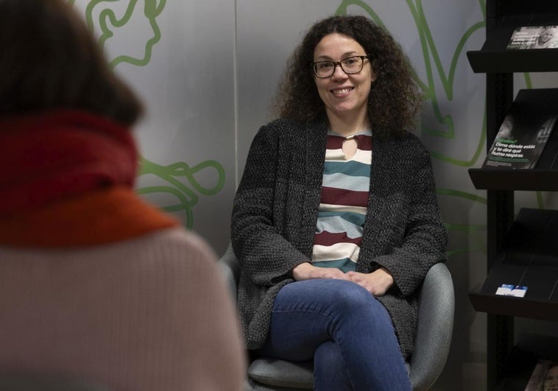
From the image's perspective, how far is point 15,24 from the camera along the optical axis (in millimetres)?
953

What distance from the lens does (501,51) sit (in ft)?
8.71

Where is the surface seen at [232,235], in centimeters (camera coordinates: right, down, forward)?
(-16, 14, 283)

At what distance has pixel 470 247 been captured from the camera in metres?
3.28

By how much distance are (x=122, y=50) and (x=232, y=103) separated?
64 centimetres

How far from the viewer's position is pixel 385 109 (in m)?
2.95

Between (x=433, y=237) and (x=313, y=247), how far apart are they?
403mm

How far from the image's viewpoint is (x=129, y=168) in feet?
3.22

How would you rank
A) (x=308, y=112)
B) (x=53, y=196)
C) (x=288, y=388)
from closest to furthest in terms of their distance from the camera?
(x=53, y=196) < (x=288, y=388) < (x=308, y=112)

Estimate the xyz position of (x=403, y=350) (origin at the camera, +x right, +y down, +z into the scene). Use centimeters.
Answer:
(38, 47, 251)

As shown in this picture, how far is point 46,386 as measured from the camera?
3.06ft

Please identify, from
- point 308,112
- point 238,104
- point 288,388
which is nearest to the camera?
point 288,388

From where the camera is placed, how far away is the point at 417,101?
312 centimetres

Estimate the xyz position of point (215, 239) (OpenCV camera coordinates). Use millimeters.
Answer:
(-266, 184, 3443)

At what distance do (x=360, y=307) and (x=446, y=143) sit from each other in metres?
1.18

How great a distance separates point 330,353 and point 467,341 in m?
1.18

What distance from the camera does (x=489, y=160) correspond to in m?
2.72

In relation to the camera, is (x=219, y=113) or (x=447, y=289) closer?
(x=447, y=289)

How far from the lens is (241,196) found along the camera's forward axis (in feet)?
9.34

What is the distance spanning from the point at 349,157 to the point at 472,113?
0.67 metres

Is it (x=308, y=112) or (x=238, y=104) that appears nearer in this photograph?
(x=308, y=112)

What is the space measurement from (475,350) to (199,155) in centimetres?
137
